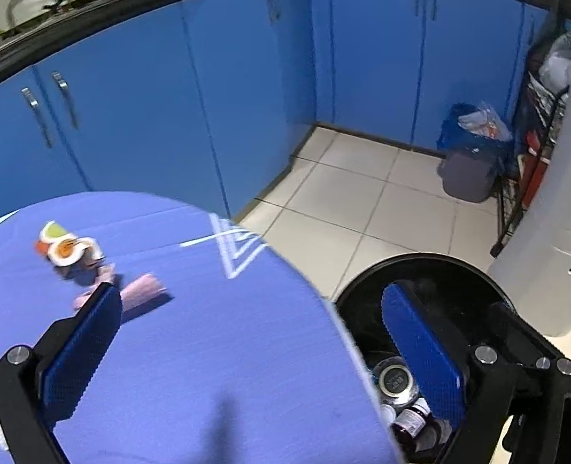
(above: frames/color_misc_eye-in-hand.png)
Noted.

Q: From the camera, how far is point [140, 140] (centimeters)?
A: Around 62.0 cm
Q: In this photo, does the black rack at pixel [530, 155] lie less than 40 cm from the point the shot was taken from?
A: No
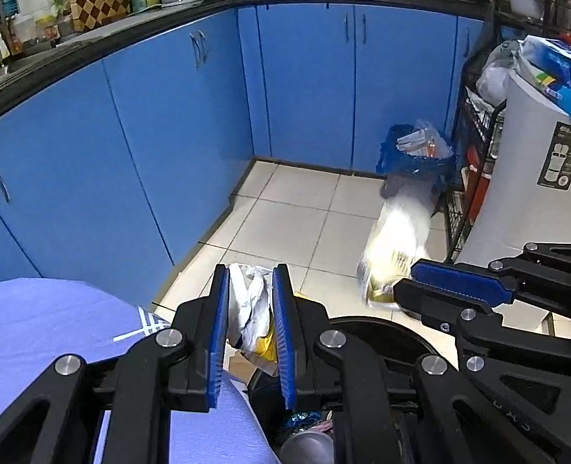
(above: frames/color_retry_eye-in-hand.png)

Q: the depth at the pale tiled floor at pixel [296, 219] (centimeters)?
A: Around 125.6 cm
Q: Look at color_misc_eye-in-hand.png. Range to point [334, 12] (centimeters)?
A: Around 105.8 cm
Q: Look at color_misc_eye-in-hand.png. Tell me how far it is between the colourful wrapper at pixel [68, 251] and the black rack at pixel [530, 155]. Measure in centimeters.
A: Around 104.8 cm
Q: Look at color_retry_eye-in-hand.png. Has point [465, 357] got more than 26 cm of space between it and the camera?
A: No
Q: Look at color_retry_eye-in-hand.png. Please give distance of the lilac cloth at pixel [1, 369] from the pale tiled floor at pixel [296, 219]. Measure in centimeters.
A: Around 110.2 cm
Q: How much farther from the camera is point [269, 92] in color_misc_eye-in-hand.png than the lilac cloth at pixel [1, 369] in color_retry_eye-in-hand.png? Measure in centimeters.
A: 77.8 cm
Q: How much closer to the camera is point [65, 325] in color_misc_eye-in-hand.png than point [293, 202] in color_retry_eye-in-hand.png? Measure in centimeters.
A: 124.9 cm
